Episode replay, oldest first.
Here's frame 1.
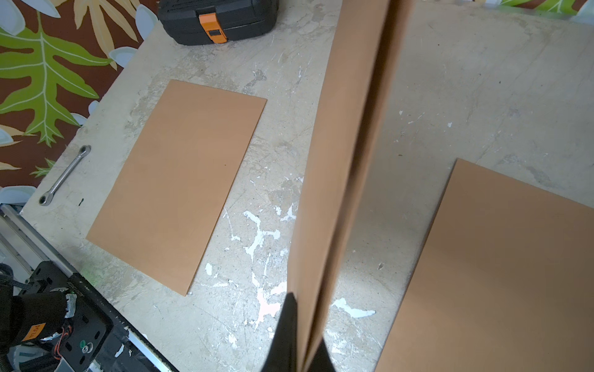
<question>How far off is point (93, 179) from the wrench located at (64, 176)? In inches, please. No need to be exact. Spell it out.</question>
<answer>Three inches</answer>
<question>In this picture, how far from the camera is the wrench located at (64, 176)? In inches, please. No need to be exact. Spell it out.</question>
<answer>Seventeen inches</answer>
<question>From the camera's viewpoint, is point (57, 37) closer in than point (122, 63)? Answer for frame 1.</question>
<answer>Yes</answer>
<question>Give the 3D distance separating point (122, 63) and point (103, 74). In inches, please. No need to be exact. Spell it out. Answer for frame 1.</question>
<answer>Two inches</answer>
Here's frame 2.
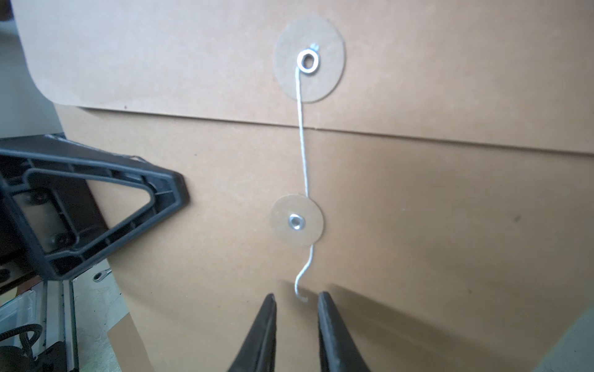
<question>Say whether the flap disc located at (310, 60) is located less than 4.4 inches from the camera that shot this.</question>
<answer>Yes</answer>
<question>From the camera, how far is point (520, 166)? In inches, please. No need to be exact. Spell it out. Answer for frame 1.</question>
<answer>Eleven inches</answer>
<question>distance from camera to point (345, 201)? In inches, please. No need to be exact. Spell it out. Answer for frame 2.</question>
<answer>Three inches</answer>
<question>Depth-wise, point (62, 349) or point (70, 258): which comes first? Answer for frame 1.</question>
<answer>Point (62, 349)</answer>
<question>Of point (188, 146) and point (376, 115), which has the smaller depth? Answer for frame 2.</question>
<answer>Point (376, 115)</answer>
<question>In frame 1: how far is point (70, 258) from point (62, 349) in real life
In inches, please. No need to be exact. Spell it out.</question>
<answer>Five inches</answer>
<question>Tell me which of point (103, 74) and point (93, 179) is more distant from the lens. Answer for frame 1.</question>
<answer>Point (103, 74)</answer>
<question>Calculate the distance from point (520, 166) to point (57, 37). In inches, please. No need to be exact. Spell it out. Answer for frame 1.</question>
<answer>Thirty-four inches</answer>
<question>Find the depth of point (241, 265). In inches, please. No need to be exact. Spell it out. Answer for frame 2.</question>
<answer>Four inches</answer>
